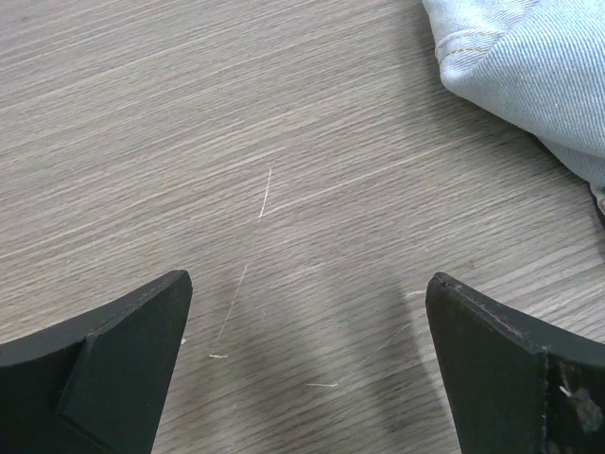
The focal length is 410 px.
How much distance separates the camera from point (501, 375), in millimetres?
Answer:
I'd estimate 89 mm.
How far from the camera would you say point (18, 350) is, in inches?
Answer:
The camera is 3.1 in from point (18, 350).
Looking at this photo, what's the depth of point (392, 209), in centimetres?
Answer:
Approximately 19.8 cm.
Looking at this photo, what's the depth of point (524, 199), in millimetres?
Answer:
Estimated at 193 mm.
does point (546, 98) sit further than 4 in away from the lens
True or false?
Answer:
True
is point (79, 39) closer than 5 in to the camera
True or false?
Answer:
False
